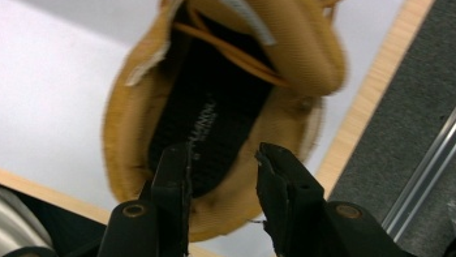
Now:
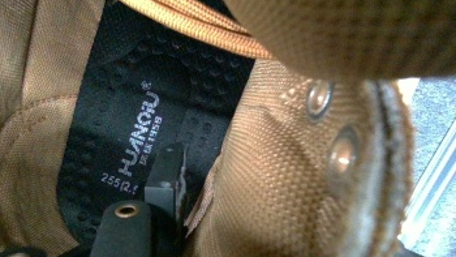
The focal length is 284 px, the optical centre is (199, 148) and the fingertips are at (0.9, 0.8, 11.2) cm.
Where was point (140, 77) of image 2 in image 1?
[204, 89]
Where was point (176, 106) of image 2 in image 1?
[226, 108]
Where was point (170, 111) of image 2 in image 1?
[222, 111]
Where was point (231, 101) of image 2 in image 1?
[256, 108]
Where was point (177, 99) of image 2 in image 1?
[227, 104]
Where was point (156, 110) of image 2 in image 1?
[214, 109]
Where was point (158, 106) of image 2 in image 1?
[215, 107]
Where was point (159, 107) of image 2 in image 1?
[216, 108]
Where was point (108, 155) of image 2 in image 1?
[181, 133]
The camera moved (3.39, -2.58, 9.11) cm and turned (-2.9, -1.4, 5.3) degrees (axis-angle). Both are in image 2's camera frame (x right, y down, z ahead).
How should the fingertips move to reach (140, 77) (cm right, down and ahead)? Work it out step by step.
Match in image 1: (204, 89)
Lens distortion: small
Corrected for the turn = (204, 89) rotated by (2.9, 1.4, -5.3) degrees = (205, 73)
Shift in x = 205 - 140 = 65 px
Pixels from centre = 205 - 199 = 6 px
Depth = (focal length * move right - pixels from centre * move ahead) / shift = (284 * 3.39 - 6 * 9.11) / 65 = (962.76 - 54.66) / 65 = 908.1 / 65 = 14.0 cm
Right of the camera = (x - centre x) * depth / focal length = (140 - 199) * 14.0 / 284 = -2.9 cm
Down from the camera = (y - centre y) * depth / focal length = (77 - 148) * 14.0 / 284 = -3.5 cm
From the fingertips = (right, down, depth) - fingertips = (-2.9, -3.5, 14.0) - (0.9, 0.8, 11.2) = (-3.8, -4.3, 2.8) cm
Between the fingers? no
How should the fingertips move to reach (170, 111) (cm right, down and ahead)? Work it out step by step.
Match in image 1: (222, 111)
Lens distortion: small
Corrected for the turn = (222, 111) rotated by (2.9, 1.4, -5.3) degrees = (225, 94)
Shift in x = 225 - 170 = 55 px
Pixels from centre = 225 - 199 = 26 px
Depth = (focal length * move right - pixels from centre * move ahead) / shift = (284 * 3.39 - 26 * 9.11) / 55 = (962.76 - 236.86) / 55 = 725.9 / 55 = 13.2 cm
Right of the camera = (x - centre x) * depth / focal length = (170 - 199) * 13.2 / 284 = -1.3 cm
Down from the camera = (y - centre y) * depth / focal length = (111 - 148) * 13.2 / 284 = -1.7 cm
From the fingertips = (right, down, depth) - fingertips = (-1.3, -1.7, 13.2) - (0.9, 0.8, 11.2) = (-2.2, -2.5, 2.0) cm
Between the fingers? no
